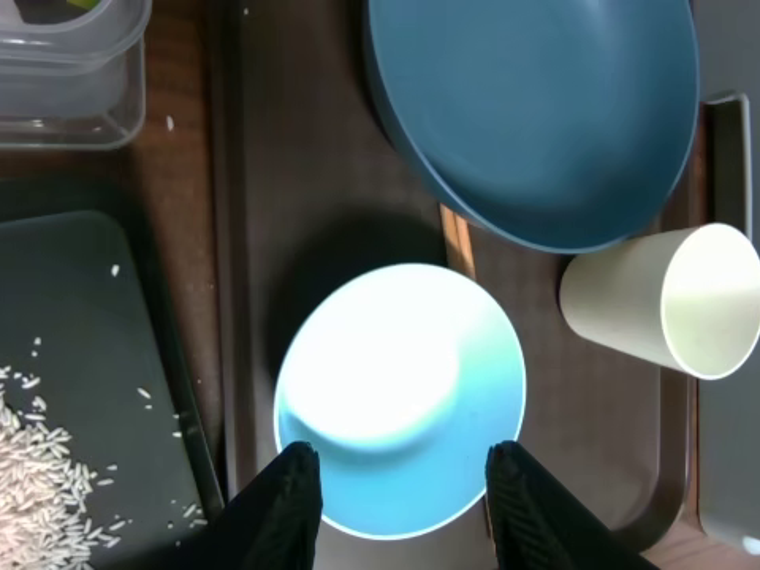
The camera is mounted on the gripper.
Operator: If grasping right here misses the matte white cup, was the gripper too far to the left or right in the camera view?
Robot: Left.
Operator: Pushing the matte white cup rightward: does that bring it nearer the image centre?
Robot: No.
